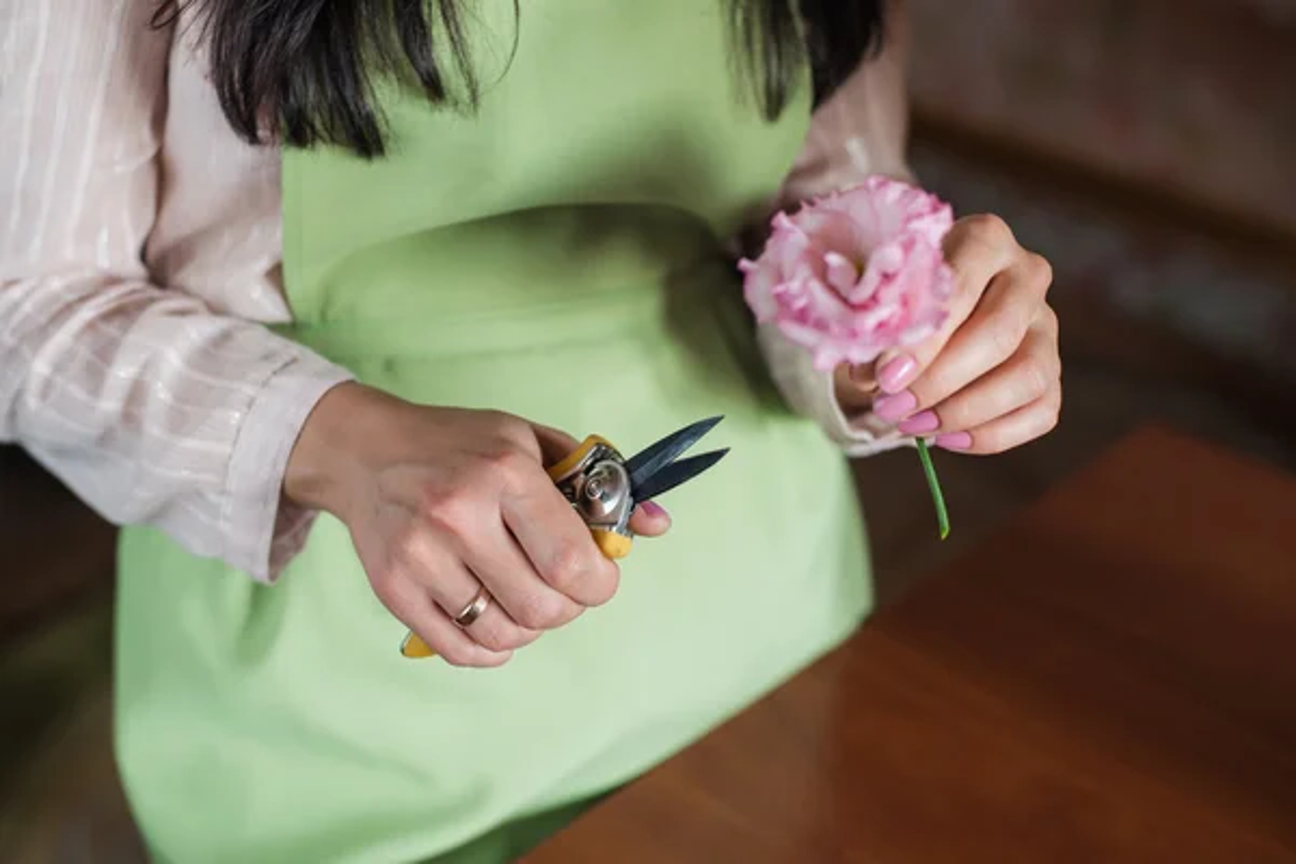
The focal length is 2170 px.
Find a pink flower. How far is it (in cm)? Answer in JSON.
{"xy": [856, 273], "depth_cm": 77.4}
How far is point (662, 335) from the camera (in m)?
1.002
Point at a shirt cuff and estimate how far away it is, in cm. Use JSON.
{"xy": [266, 465], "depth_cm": 86.0}
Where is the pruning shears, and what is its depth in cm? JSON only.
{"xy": [616, 491], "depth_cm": 77.7}
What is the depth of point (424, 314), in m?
0.942
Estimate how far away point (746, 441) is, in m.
1.026
